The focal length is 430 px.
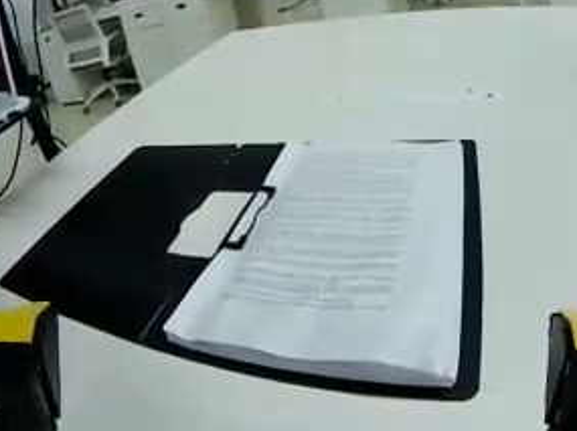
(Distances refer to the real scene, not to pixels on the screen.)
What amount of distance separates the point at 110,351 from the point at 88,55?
10.938 ft

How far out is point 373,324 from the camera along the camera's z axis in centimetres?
28.3

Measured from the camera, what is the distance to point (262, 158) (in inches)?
20.89

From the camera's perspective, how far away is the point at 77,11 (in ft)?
9.156

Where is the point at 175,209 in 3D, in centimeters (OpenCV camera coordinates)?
(-12.9, -0.4, 47.9)

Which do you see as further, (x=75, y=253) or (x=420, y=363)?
(x=75, y=253)

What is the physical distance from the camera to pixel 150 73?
2.823 m

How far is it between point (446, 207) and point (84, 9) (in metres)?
3.351

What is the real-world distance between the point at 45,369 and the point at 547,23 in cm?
103.0

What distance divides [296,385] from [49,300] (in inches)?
10.59

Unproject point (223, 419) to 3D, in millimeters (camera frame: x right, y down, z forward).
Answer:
(-42, 138, 261)

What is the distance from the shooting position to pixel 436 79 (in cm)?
61.9

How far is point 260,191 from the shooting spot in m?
0.455

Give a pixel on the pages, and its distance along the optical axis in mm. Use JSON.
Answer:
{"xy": [339, 247], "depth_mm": 355}

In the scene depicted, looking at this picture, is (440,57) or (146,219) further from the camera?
(440,57)

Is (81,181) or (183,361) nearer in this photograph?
(183,361)

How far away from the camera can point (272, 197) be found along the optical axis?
441mm

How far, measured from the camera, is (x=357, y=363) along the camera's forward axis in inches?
10.24
